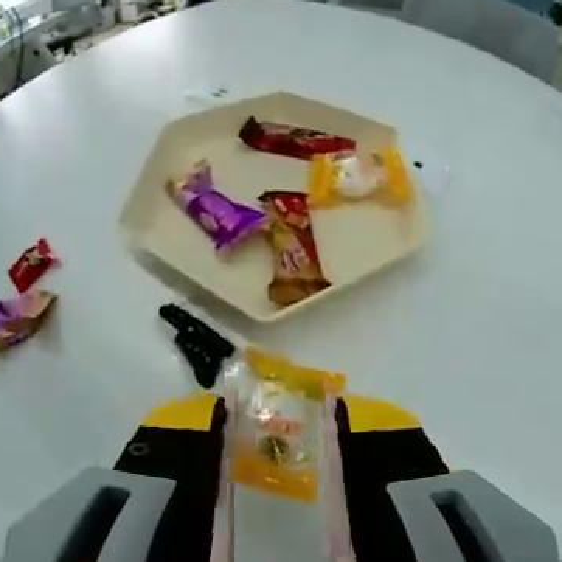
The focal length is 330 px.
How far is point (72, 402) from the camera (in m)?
0.146
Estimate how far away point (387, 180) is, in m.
0.221
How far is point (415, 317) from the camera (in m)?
0.185
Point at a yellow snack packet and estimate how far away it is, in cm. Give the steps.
Pixel: (343, 176)
Edge pixels: (309, 178), (408, 175)
Span in the image = √((408 - 309)² + (178 - 175)²) = 99 px
Physical span ≈ 7.2 cm
Distance = focal length × physical span / span in the image = 330 × 7.2 / 99 = 24.0 cm
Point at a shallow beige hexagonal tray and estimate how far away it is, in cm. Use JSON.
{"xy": [364, 238], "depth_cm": 21.1}
